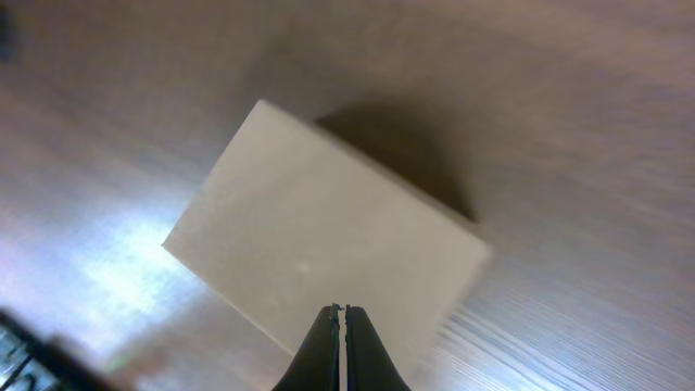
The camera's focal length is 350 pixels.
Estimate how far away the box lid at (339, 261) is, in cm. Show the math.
Real span ≈ 20.4 cm
Edges: (207, 176), (437, 324)
Apparent span = √((437 - 207)² + (324 - 176)²) = 274 px
Distance = focal length × real span / apparent span = 350 × 20.4 / 274 = 26.1 cm
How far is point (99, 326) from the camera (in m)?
0.470
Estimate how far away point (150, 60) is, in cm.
41.7
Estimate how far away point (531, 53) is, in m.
0.297
